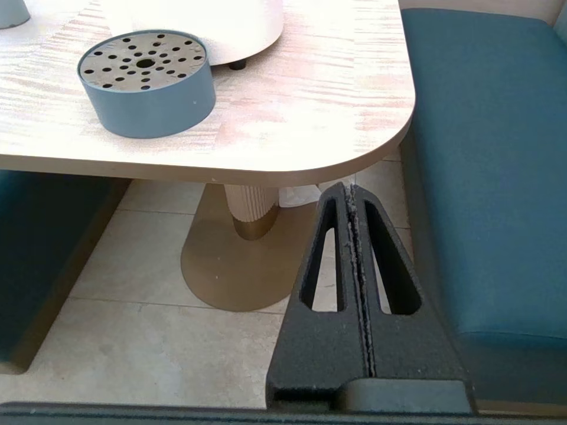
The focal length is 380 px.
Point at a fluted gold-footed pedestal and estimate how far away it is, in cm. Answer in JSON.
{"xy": [246, 244], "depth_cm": 119.2}
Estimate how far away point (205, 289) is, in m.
1.09
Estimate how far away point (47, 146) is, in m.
0.36
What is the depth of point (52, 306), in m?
0.99
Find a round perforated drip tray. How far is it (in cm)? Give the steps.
Position in the image: (143, 61)
Edge pixels: (79, 69), (205, 53)
Apparent span = √((205 - 79)² + (69 - 53)²) = 127 px
Real span ≈ 11.7 cm
Distance = focal length × real span / apparent span = 380 × 11.7 / 127 = 35.0 cm
